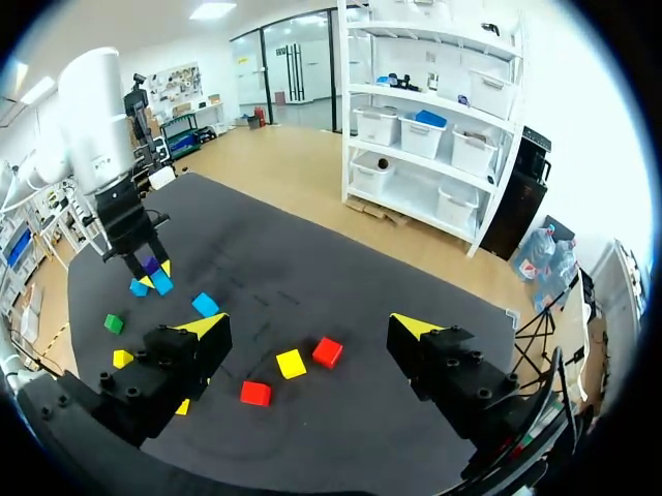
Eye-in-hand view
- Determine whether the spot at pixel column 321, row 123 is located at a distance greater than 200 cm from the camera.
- Yes
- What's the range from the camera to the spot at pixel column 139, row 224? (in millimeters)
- Roughly 205 mm
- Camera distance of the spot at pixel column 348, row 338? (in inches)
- Roughly 11.9 in
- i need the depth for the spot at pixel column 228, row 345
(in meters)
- Roughly 0.096 m
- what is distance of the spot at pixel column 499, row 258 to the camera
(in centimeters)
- Roughly 124.0 cm
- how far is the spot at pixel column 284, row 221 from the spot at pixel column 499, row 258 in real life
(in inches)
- Roughly 64.9 in
